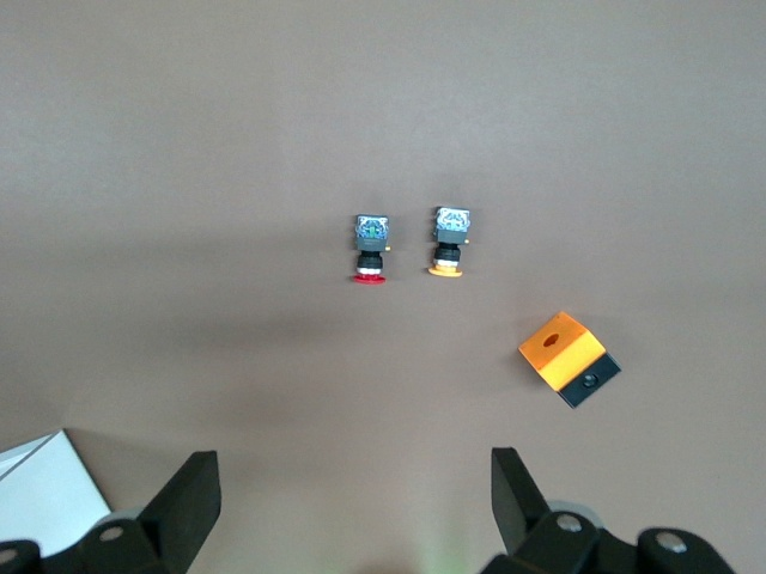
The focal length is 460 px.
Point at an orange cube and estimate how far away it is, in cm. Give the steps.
Location: (569, 358)
Endpoints: (542, 327), (595, 389)
Size in pixels = √((595 − 542)² + (389 − 327)²) = 82 px
Real size ≈ 9.1 cm
Distance from the camera = focal length × real size ÷ size in pixels = 460 × 9.1 ÷ 82 = 51.0 cm
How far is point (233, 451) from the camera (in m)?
0.60
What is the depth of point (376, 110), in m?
0.50
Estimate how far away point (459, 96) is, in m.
0.50
